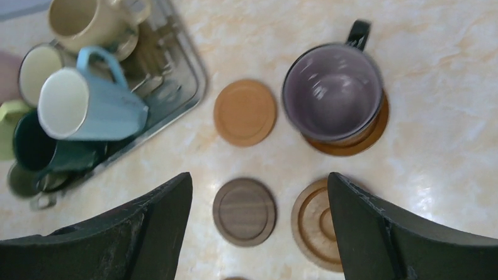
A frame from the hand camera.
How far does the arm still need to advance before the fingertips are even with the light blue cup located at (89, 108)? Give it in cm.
14.8 centimetres
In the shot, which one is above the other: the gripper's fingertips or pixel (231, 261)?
The gripper's fingertips
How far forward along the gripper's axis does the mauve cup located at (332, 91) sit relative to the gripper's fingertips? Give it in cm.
17.5 centimetres
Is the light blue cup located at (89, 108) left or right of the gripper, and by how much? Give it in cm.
Left 19.9 centimetres
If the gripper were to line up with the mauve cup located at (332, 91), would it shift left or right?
Right
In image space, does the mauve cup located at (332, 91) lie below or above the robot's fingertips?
Above
